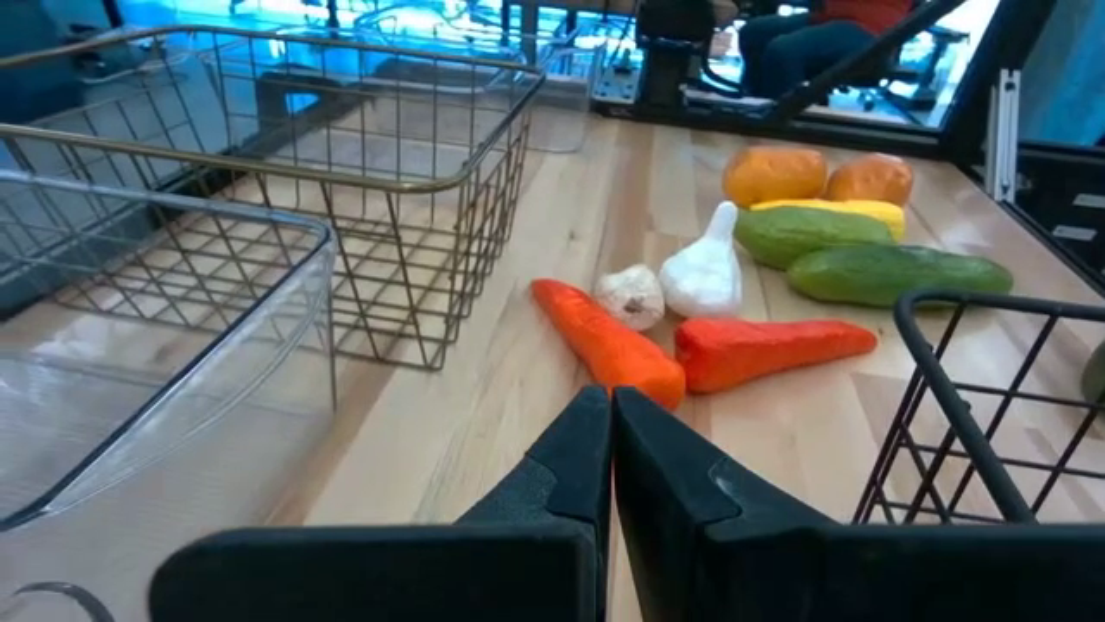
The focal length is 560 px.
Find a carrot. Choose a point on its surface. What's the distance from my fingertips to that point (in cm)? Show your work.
Where the fingertips would meet: at (609, 414), depth ≈ 11.0 cm
Carrot: at (603, 339), depth ≈ 30.2 cm
Forward = object depth − fingertip depth = 30.2 − 11.0 = 19.2 cm
Right of the fingertips ≈ 1.4 cm
Down from the fingertips ≈ -0.7 cm
Distance = √(forward² + right² + down²) = √(19.2² + 1.4² + (-0.7)²) = 19.3 cm
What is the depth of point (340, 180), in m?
0.224
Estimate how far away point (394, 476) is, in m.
0.257
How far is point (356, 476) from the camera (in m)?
0.256
